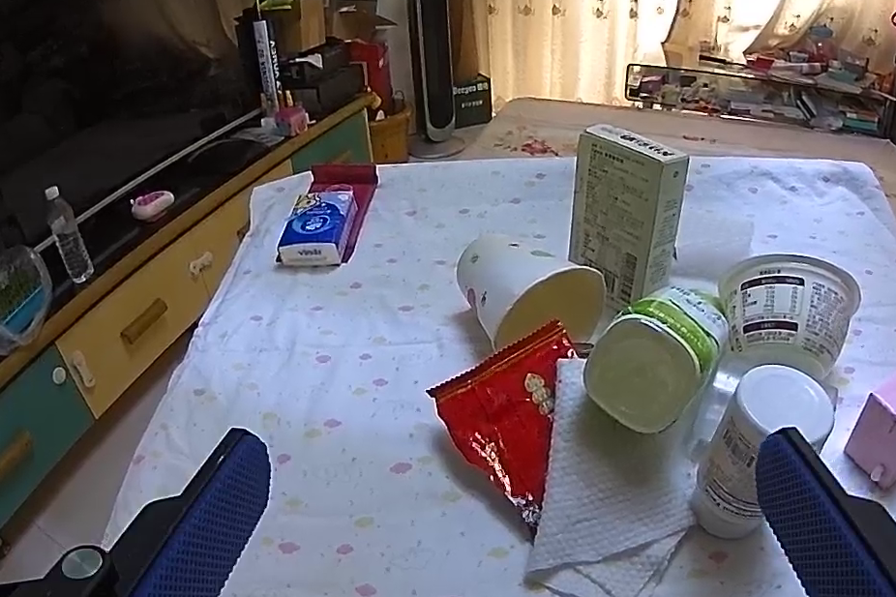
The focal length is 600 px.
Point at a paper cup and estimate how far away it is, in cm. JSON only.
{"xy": [517, 285], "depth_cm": 35.8}
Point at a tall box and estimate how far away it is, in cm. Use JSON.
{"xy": [630, 180], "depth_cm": 38.7}
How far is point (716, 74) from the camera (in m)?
2.558
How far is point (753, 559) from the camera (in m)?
0.254
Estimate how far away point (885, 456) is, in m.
0.273
